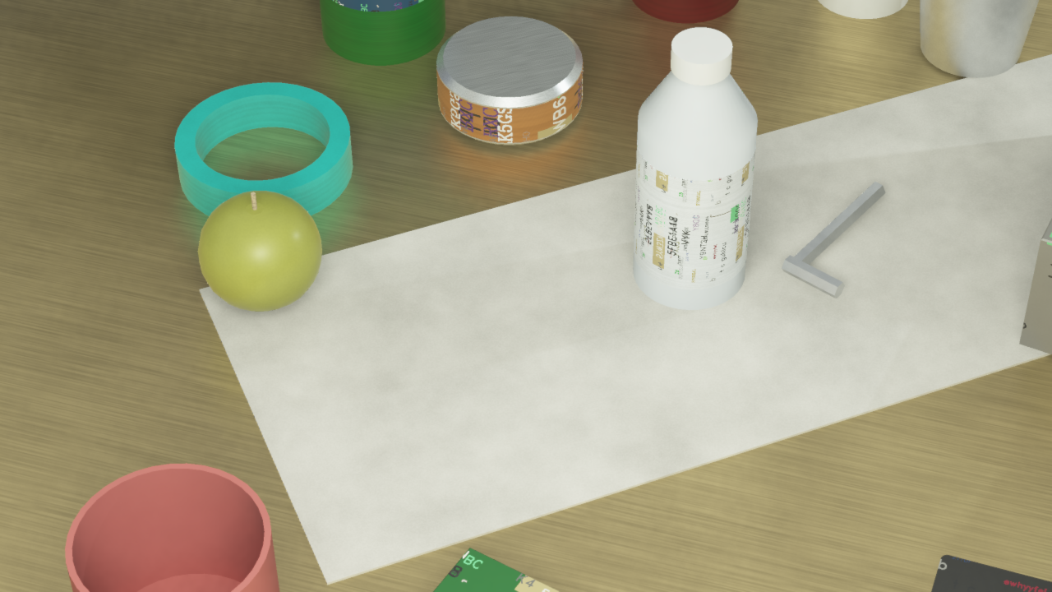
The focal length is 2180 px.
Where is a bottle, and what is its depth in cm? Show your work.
Pixel: (694, 178)
Edges: (636, 166), (753, 170)
Size in pixels = √((753 − 636)² + (170 − 166)²) = 117 px
Physical size ≈ 6.0 cm
Depth = focal length × physical size ÷ size in pixels = 2180 × 6.0 ÷ 117 = 111.8 cm
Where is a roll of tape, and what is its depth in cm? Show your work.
Pixel: (258, 113)
Edges: (175, 149), (351, 148)
Size in pixels = √((351 − 175)² + (149 − 148)²) = 176 px
Physical size ≈ 9.9 cm
Depth = focal length × physical size ÷ size in pixels = 2180 × 9.9 ÷ 176 = 122.6 cm
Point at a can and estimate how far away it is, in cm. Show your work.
Pixel: (509, 80)
Edges: (437, 80), (582, 80)
Size in pixels = 582 − 437 = 145 px
Physical size ≈ 8.3 cm
Depth = focal length × physical size ÷ size in pixels = 2180 × 8.3 ÷ 145 = 124.8 cm
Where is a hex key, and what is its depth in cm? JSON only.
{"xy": [826, 238], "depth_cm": 118.5}
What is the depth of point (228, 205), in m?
1.137
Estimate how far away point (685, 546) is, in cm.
104.3
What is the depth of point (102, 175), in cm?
124.4
